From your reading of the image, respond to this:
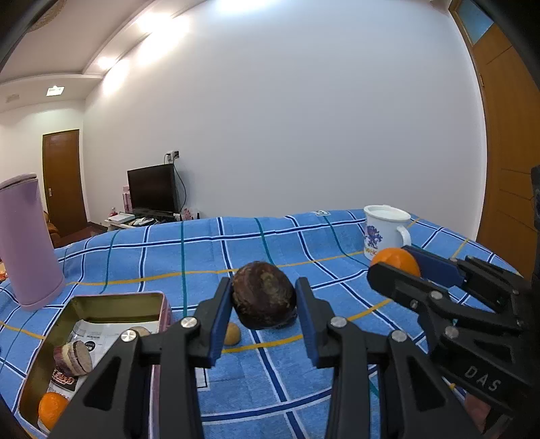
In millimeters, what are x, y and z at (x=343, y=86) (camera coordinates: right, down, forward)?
(491, -897, 987)

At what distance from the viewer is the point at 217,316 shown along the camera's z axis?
0.08 meters

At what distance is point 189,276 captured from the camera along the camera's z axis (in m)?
0.31

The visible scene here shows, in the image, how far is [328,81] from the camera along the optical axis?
100.9 centimetres

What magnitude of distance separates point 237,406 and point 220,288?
11.6 centimetres

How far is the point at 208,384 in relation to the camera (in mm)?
144

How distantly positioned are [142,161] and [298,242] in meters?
2.18

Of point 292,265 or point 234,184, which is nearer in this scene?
point 292,265

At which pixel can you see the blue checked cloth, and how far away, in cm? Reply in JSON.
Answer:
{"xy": [202, 256], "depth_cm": 35.3}

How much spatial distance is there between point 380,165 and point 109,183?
10.491ft

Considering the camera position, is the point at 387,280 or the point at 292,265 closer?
the point at 387,280

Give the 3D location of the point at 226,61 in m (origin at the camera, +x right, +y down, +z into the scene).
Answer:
(-0.297, -1.340, 1.207)

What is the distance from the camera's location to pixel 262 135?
1.30 meters

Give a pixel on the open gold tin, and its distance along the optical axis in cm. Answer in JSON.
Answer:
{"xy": [101, 300], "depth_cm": 18.8}

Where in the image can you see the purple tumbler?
[28,239]

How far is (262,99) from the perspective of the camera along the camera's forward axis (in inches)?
48.07

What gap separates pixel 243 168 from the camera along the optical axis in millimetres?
1439

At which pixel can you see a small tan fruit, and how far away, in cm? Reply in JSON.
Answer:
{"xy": [232, 334], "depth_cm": 19.3}

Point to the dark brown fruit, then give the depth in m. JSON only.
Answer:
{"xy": [264, 294], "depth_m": 0.104}

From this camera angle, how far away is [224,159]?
147.9cm

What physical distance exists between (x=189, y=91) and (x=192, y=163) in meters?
0.67

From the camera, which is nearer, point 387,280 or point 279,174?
point 387,280
